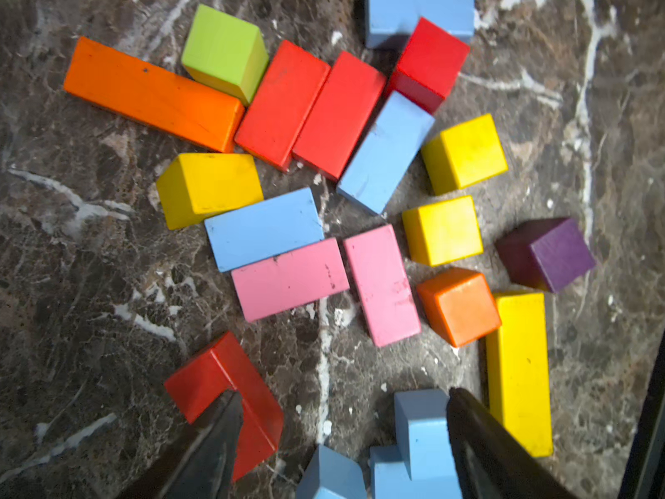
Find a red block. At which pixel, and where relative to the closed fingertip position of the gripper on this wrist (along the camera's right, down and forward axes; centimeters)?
(227,380), offset (-5.4, 1.2, 4.4)

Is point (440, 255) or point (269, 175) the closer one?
point (440, 255)

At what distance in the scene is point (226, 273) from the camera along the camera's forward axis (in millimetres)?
168

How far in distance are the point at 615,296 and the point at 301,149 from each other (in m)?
0.217

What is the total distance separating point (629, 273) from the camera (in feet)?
0.580

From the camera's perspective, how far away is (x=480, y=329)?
0.144 m

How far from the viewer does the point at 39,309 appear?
16.5 cm

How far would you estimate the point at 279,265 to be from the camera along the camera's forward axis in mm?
154

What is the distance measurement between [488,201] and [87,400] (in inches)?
10.40

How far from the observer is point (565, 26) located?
0.169 metres

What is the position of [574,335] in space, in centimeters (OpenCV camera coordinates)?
(15.6, 5.2, 17.7)

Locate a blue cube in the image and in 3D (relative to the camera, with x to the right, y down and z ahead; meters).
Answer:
(332,473), at (0.000, 0.114, 0.155)

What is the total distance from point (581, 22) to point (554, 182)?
0.096 meters

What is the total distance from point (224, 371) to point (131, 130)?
0.453ft

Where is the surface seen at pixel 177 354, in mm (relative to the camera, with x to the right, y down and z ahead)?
(-91, 58, 169)

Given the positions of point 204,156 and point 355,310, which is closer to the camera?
point 204,156

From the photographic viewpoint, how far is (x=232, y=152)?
162 millimetres

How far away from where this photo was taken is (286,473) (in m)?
0.174
